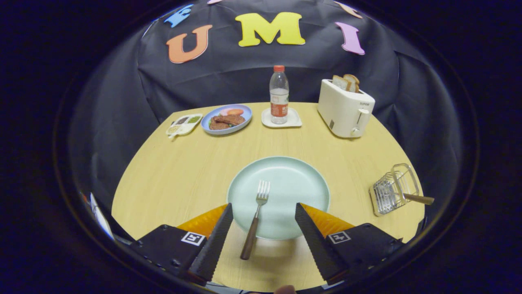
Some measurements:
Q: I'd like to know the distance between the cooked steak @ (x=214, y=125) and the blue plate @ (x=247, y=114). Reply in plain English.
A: Between the cooked steak @ (x=214, y=125) and the blue plate @ (x=247, y=114), the distance is 13.7 centimeters.
